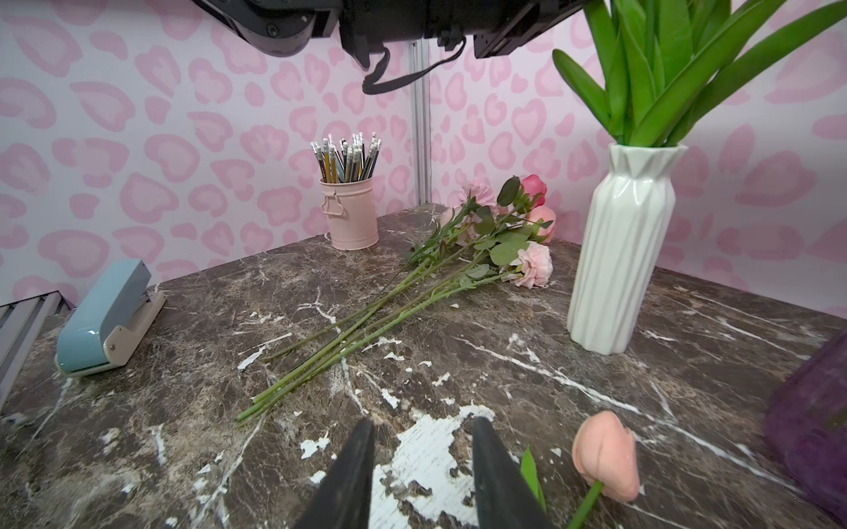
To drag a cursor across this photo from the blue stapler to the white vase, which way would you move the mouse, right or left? Right
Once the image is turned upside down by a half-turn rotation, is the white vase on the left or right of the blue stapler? Left
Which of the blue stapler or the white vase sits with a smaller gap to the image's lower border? The blue stapler
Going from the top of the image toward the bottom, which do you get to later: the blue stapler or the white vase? The blue stapler
